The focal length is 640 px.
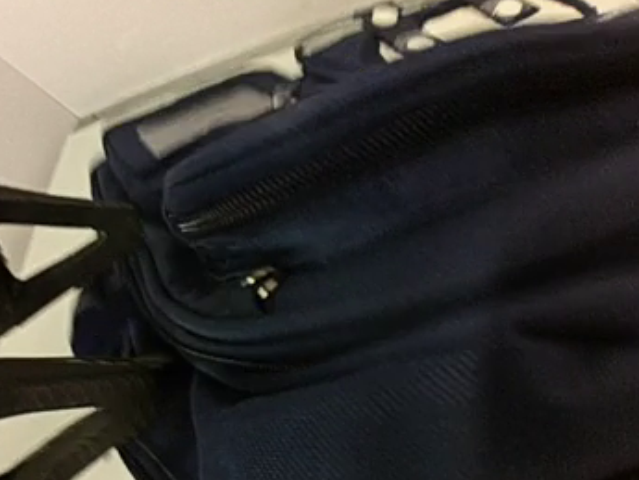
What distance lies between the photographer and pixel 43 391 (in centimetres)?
13.3

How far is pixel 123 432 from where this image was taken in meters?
0.151

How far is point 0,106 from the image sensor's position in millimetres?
752

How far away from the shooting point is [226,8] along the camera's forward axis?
65.1 cm

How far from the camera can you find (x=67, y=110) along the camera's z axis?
848 millimetres

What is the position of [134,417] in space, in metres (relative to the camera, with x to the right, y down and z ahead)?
(-0.046, 0.044, 0.151)

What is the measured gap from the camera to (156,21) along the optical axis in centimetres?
67.8

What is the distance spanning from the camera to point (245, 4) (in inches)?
25.31

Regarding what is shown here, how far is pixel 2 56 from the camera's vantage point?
0.751 meters

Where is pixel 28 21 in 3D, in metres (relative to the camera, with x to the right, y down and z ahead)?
(-0.343, -0.272, 0.688)

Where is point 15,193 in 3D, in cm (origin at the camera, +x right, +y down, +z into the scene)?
(-10.8, -1.8, 21.0)

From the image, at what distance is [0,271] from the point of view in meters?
0.217
